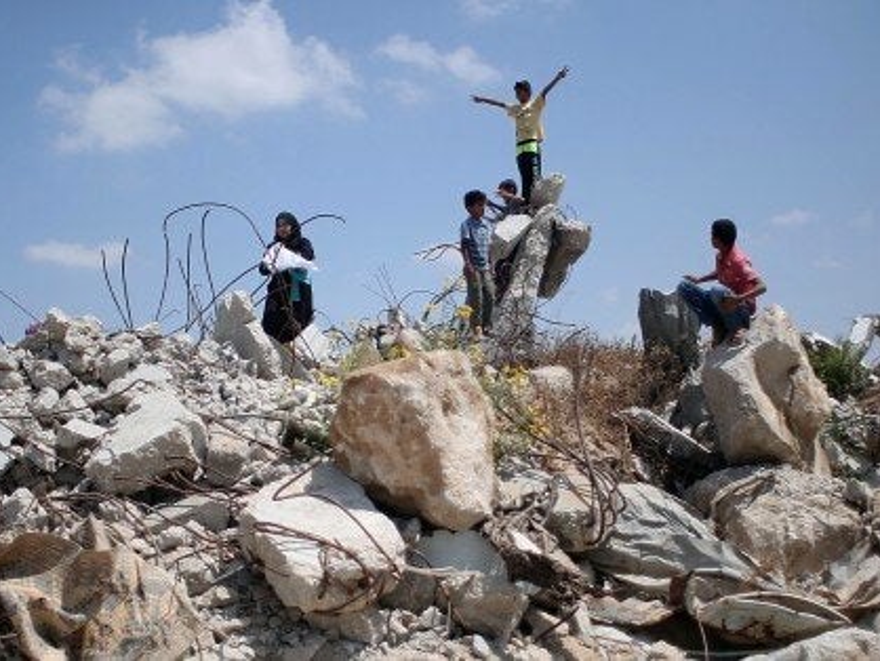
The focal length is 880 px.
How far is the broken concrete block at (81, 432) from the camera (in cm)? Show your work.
Edges: (55, 443), (106, 429)
True size ~ 27.7 cm
Size in the image = sqrt((106 - 55)**2 + (443 - 429)**2) = 53 px
Depth = focal length * true size / size in the image = 880 * 27.7 / 53 = 459.9 cm
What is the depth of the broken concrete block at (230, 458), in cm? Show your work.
Edges: (217, 424), (217, 484)
True size ~ 30.9 cm
Size in the image = 484 - 424 = 60 px
Depth = focal length * true size / size in the image = 880 * 30.9 / 60 = 453.2 cm
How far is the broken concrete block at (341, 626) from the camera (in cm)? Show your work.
Edges: (309, 623), (386, 616)
True size ~ 33.0 cm
Size in the image = sqrt((386 - 309)**2 + (623 - 616)**2) = 77 px
Depth = focal length * true size / size in the image = 880 * 33.0 / 77 = 377.1 cm
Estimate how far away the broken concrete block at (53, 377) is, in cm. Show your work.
Edges: (26, 373), (75, 378)
True size ~ 29.1 cm
Size in the image = sqrt((75 - 26)**2 + (378 - 373)**2) = 49 px
Depth = focal length * true size / size in the image = 880 * 29.1 / 49 = 522.6 cm
